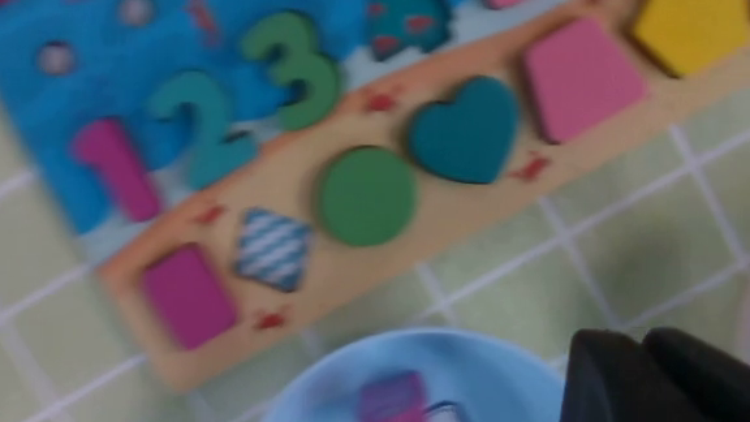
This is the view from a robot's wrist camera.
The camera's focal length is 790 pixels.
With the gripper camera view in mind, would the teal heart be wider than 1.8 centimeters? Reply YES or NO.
YES.

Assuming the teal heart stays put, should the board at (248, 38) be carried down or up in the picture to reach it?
Down.

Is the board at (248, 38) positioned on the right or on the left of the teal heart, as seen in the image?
Left.

